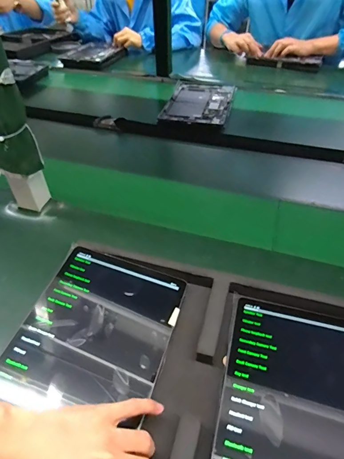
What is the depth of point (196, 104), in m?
0.86
